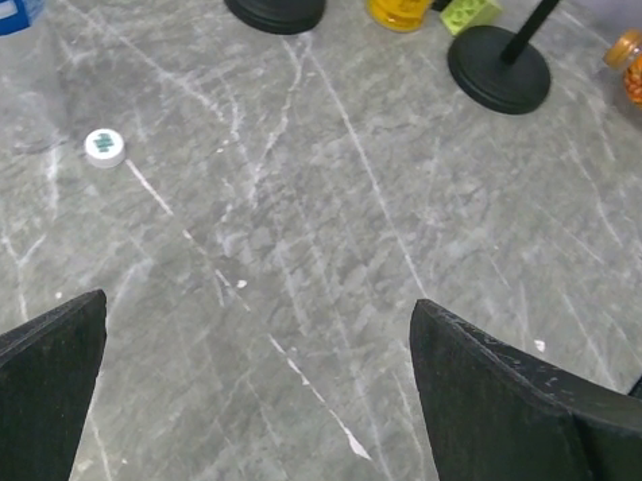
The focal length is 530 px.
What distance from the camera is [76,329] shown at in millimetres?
123

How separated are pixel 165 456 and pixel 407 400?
172 millimetres

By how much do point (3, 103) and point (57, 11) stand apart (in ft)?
0.533

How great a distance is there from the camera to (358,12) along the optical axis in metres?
0.567

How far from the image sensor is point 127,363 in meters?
0.341

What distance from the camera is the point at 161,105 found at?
44.4 centimetres

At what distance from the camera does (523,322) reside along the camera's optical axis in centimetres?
44.1

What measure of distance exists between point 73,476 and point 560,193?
473mm

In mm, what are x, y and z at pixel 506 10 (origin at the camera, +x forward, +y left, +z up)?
(641, -218, 272)

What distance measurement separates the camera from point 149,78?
0.455 meters

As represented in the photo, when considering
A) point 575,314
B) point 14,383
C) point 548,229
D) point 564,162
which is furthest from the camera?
point 564,162

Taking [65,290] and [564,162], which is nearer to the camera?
[65,290]

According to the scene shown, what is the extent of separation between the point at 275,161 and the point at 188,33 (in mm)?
161

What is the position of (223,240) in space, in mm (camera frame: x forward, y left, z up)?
(402, 75, 0)

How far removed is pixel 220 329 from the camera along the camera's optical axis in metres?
0.369

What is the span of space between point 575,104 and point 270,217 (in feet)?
1.244

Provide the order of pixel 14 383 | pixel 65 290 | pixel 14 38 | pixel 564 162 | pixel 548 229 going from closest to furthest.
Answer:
1. pixel 14 383
2. pixel 14 38
3. pixel 65 290
4. pixel 548 229
5. pixel 564 162

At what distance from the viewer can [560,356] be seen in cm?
43.5

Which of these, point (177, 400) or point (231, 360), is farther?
point (231, 360)

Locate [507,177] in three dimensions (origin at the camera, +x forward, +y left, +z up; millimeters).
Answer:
(512, -175, 60)

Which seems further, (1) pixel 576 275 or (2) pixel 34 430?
(1) pixel 576 275

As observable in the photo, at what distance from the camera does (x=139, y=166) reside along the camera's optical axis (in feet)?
1.351

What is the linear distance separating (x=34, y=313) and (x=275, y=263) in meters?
0.174
